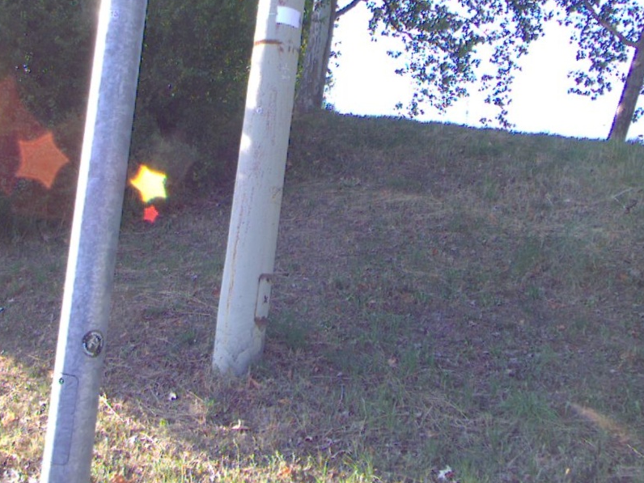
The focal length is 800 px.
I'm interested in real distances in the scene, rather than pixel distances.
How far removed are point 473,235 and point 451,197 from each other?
144 centimetres

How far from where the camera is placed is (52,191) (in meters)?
8.96

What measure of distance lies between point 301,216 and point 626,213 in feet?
12.2

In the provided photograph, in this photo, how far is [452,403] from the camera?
206 inches

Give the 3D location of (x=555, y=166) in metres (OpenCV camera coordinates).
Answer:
(3.08, -0.95, 10.90)

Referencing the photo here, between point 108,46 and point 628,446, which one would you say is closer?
point 108,46

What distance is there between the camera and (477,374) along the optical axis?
574 cm

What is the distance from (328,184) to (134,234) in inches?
111

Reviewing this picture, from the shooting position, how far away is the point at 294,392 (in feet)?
17.3

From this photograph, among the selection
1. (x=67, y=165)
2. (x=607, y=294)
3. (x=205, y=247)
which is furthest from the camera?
(x=67, y=165)

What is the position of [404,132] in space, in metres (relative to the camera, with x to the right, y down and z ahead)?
(1.32, -1.69, 13.15)

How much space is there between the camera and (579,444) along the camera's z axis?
4.75 metres

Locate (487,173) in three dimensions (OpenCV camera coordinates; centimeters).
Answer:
(219, -86, 1087)

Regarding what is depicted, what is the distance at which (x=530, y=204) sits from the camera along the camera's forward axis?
9.69 metres

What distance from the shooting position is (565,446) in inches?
186

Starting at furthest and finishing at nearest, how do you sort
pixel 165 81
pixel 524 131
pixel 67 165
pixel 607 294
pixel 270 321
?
pixel 524 131 > pixel 165 81 > pixel 67 165 > pixel 607 294 > pixel 270 321

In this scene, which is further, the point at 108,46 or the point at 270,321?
the point at 270,321

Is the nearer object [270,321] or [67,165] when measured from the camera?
[270,321]

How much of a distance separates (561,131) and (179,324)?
795cm

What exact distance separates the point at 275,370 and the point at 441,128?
334 inches

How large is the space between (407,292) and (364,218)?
2.31m

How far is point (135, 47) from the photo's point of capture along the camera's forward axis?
275 centimetres

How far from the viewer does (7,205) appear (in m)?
8.60
